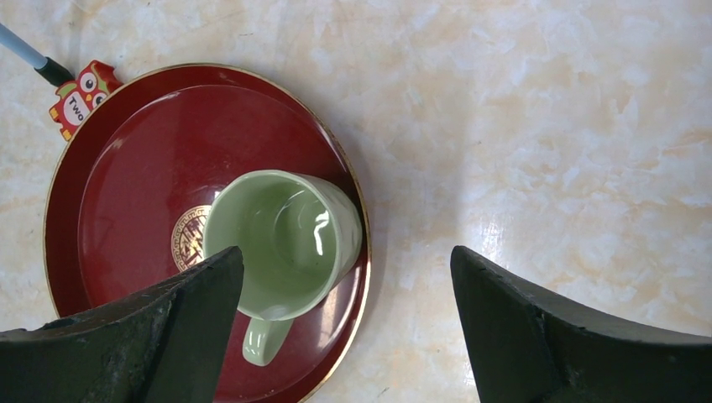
3D dist the pale green cup @ column 281, row 239 to the red tray @ column 126, row 168:
17.0 cm
distance from camera to the red tray @ column 126, row 168:
33.5 cm
far object the surface at column 479, row 40 vs the small red owl tag @ column 80, row 96:
The small red owl tag @ column 80, row 96
Euclidean the small red owl tag @ column 80, row 96–the surface at column 479, row 40:
34.8 cm
d(the surface at column 594, row 54, the surface at column 7, row 201):
54.8 cm
the surface at column 526, row 128 → the surface at column 19, row 143 length:
47.6 cm
camera-to-pale green cup @ column 281, row 239 distance:
29.6 cm
